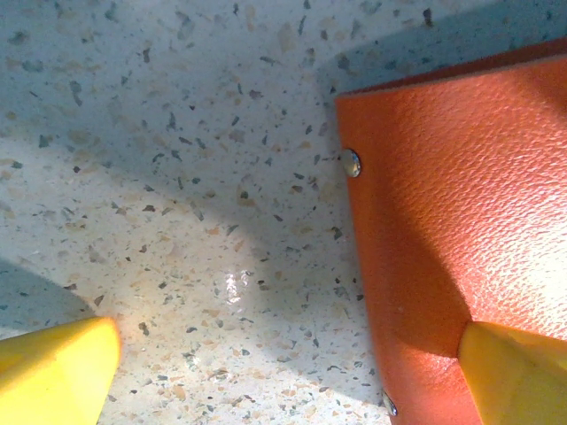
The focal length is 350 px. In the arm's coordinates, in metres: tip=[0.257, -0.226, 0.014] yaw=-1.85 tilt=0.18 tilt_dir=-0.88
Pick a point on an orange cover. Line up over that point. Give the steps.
Orange cover: at (457, 194)
Spot straight below the gripper: (286, 325)
Offset right in the picture ≈ 0.037 m
Offset up in the picture ≈ 0.042 m
Picture right, in the arm's axes = (cos(yaw), sin(yaw)) = (cos(-1.85), sin(-1.85)) = (-0.276, -0.961)
Picture up, in the arm's axes = (-sin(yaw), cos(yaw)) = (0.961, -0.276)
Move = offset right × picture right + offset up × picture up = 0.037 × (-0.276, -0.961) + 0.042 × (0.961, -0.276) = (0.030, -0.047) m
Goal = tip + move = (0.257, -0.226) + (0.030, -0.047) = (0.287, -0.273) m
Distance to move = √(0.030² + (-0.047)²) = 0.056 m
Already lined up (within 0.02 m)? 0.056 ≥ 0.02, so no
